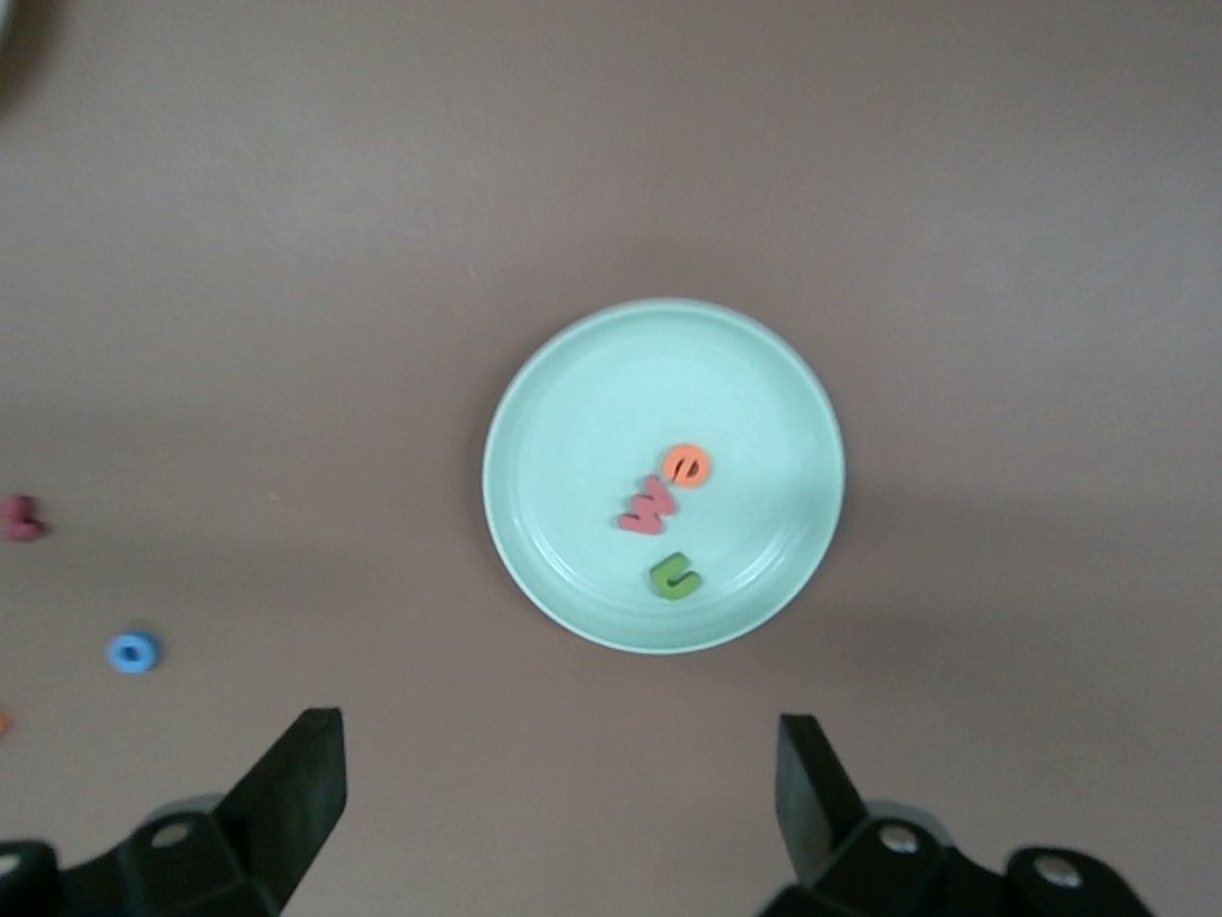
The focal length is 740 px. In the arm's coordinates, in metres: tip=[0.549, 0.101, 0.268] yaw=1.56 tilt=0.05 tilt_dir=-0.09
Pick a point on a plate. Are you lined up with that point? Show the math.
Plate: pixel (573, 419)
Where the gripper would land: (594, 489)
Gap right in the picture ≈ -0.010 m
Gap up in the picture ≈ 0.041 m
Picture right, in the arm's axes = (cos(yaw), sin(yaw)) = (cos(1.56), sin(1.56)) = (0.011, 1.000)
Picture up, in the arm's axes = (-sin(yaw), cos(yaw)) = (-1.000, 0.011)
Move = gap right · picture right + gap up · picture up = -0.010 · (0.011, 1.000) + 0.041 · (-1.000, 0.011) = (-0.041, -0.010) m
Target = tip + move = (0.549, 0.101) + (-0.041, -0.010) = (0.508, 0.091) m
Length of the move = √((-0.041)² + (-0.010)²) = 0.042 m
Lined up (within 0.02 m)? 0.042 ≥ 0.02, so no
